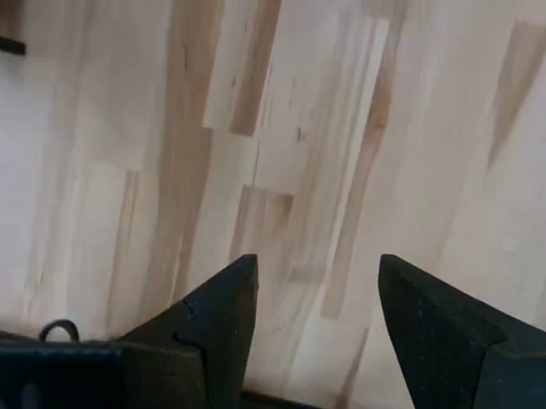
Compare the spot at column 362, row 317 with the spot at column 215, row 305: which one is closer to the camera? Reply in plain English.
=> Of the spot at column 362, row 317 and the spot at column 215, row 305, the camera is closer to the spot at column 215, row 305.
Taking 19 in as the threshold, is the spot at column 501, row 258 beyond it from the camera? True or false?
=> false
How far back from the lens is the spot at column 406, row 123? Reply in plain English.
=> The camera sees the spot at column 406, row 123 at a depth of 11.5 in.
